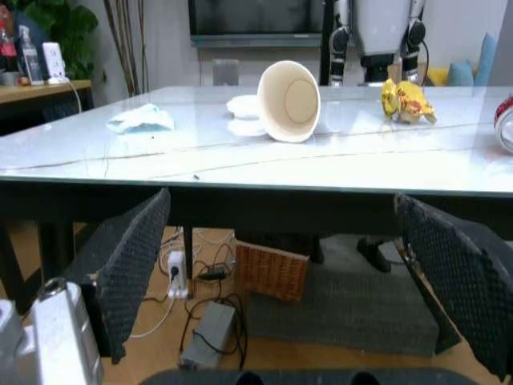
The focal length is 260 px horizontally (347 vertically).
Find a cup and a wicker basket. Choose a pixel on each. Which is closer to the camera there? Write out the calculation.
Cup: pixel (289, 98), depth ≈ 37.7 cm
Wicker basket: pixel (269, 272), depth ≈ 108.4 cm
Compare the depths: 37.7 < 108.4
Answer: cup
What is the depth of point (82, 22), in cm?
221.1
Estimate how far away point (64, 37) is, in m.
2.148
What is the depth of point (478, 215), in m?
0.254
